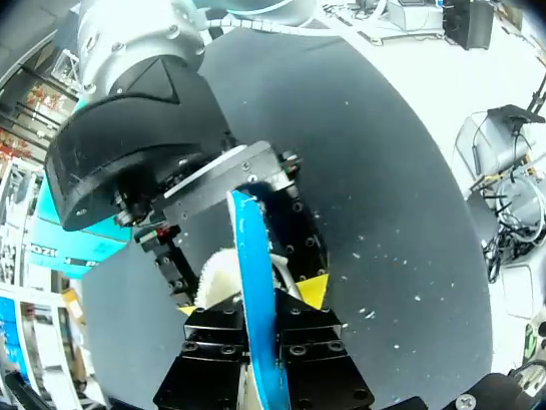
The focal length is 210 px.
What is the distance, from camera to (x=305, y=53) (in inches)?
8.91

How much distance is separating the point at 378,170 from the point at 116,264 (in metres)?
0.356

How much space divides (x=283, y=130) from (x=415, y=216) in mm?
141

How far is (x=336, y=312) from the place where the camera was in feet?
0.440

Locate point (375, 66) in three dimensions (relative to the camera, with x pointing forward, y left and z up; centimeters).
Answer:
(18.2, -11.8, 15.8)

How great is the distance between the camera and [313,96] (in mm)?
198

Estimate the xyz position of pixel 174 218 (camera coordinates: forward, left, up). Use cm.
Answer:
(11.2, 5.6, -0.7)

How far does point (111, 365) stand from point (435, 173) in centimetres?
51.5

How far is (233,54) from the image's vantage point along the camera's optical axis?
29.0 cm

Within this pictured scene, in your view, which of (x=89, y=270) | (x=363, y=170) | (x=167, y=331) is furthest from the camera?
(x=89, y=270)

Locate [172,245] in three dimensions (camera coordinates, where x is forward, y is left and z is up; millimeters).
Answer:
(144, 75, -30)

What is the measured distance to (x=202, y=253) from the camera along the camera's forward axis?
0.629ft

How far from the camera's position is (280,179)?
96 mm

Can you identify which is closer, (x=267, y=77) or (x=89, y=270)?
(x=267, y=77)

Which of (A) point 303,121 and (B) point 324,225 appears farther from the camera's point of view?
(A) point 303,121

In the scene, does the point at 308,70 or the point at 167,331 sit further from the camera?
the point at 308,70

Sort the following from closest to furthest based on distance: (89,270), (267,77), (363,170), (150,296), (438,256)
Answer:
(438,256), (363,170), (150,296), (267,77), (89,270)

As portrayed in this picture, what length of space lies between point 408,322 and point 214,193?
0.507 ft

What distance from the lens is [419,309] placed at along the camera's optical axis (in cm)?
11.1

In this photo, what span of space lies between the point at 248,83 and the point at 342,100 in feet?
0.419

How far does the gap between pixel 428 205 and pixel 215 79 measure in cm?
31.9

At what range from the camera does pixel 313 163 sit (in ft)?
0.576

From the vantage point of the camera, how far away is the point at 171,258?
13.8 centimetres
